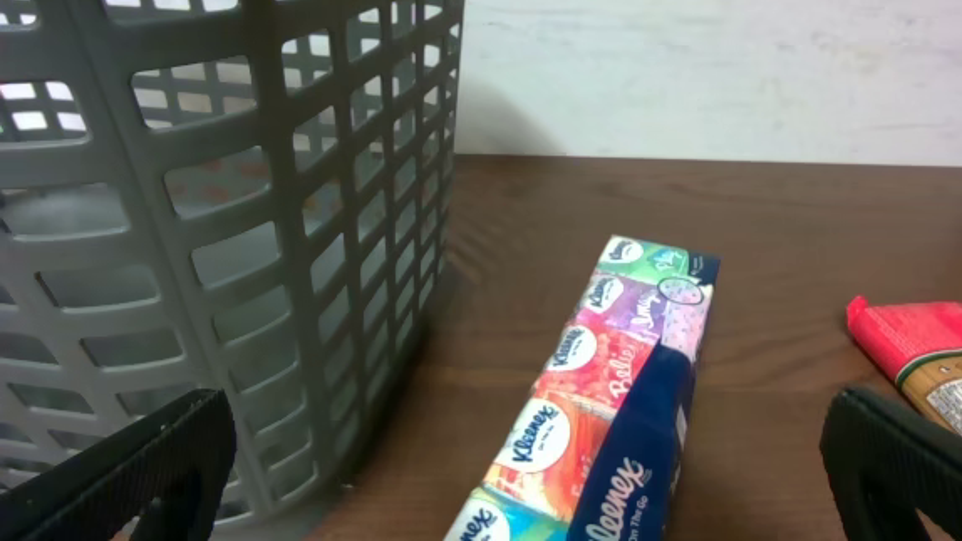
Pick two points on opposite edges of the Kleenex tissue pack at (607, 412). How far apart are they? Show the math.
Actual size ~ 6.9 cm
Edge pixels: (540, 376), (680, 452)
Size in the image = sqrt((680 - 540)**2 + (452 - 376)**2) = 159 px
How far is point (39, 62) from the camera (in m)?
0.098
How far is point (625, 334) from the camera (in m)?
0.279
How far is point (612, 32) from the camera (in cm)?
56.1
